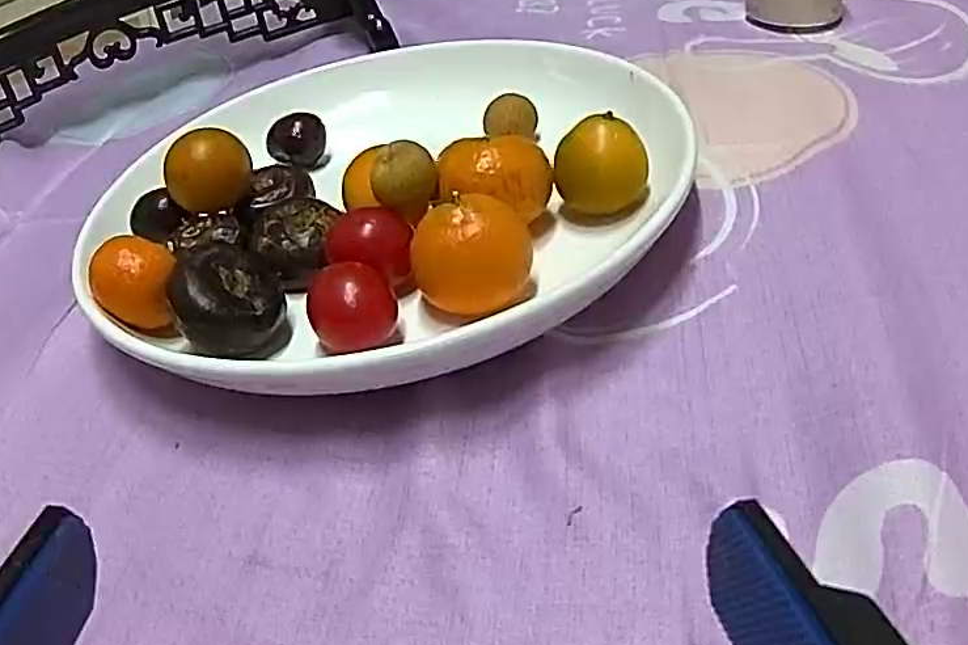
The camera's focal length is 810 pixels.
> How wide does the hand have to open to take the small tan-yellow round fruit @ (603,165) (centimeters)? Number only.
3.5
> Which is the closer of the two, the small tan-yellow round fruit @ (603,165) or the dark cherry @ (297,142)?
small tan-yellow round fruit
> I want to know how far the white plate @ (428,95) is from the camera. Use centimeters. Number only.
41.5
